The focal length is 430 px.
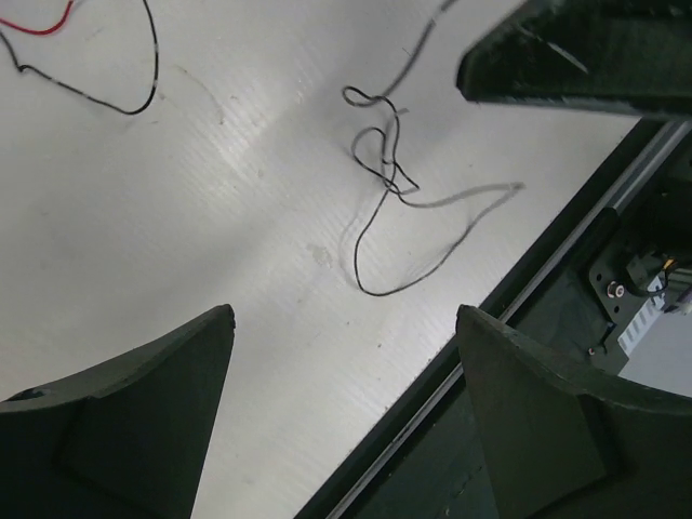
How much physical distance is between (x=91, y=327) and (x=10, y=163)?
0.081m

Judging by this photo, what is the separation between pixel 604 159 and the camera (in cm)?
33.8

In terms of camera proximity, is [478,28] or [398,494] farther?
[398,494]

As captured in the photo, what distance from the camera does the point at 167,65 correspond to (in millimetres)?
202

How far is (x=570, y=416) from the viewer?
0.242 ft

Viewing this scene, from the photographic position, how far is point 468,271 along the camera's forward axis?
0.298 m

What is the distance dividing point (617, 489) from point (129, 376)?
8.8cm

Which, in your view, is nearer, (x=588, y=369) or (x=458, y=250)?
(x=588, y=369)

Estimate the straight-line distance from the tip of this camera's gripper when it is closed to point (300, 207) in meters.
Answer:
0.107

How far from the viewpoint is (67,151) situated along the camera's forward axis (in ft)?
0.628

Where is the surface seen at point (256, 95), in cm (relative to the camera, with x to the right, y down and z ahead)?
(-4.8, -8.9, 22.1)

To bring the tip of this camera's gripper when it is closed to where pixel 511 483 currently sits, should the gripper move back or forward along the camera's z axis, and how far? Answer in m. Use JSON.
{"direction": "back", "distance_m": 0.048}

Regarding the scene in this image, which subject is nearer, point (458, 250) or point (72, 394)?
point (72, 394)

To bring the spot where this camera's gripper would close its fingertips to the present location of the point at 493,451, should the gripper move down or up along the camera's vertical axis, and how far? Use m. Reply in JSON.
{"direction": "down", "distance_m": 0.033}

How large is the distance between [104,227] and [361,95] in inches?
6.06

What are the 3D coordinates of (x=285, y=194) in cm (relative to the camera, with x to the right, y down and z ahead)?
(-3.5, -4.0, 23.6)

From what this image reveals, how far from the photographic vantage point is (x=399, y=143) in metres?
0.259

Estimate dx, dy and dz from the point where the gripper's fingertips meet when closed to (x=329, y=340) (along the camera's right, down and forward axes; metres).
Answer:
(-0.011, 0.028, 0.113)

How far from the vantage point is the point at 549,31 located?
0.104m

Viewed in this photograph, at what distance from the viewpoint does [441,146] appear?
0.271 meters

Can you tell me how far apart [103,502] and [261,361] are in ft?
0.571

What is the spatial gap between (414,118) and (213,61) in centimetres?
12.0

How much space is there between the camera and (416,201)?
0.271 meters

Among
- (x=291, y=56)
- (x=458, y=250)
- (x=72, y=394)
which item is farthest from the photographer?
(x=458, y=250)

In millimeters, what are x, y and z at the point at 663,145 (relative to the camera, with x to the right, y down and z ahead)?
(268, -103, 358)

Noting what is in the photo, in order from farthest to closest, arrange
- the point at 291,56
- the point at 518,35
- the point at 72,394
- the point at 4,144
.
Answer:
the point at 291,56
the point at 4,144
the point at 518,35
the point at 72,394

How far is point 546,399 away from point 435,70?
23.1cm
